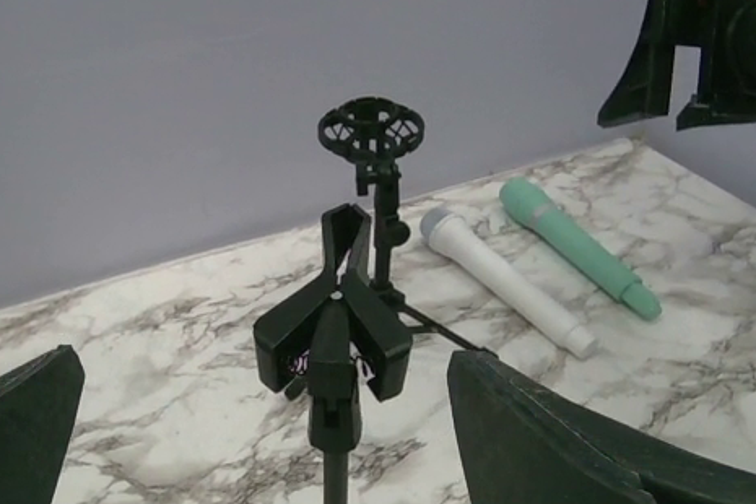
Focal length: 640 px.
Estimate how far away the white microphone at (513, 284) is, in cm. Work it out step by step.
Physical span: about 23.1 cm
Edge pixels: (425, 217), (596, 347)
Span in the image = sqrt((596 - 425)^2 + (347 - 217)^2) = 215 px
Depth = focal length * physical span / span in the image = 640 * 23.1 / 215 = 68.8 cm
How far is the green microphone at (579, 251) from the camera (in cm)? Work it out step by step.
Physical span: about 22.5 cm
Edge pixels: (504, 184), (655, 318)
Span in the image = sqrt((655 - 504)^2 + (318 - 184)^2) = 202 px
Depth = focal length * physical span / span in the image = 640 * 22.5 / 202 = 71.3 cm
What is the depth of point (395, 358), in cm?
20.0
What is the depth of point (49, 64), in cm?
56.7
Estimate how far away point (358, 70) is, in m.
0.692
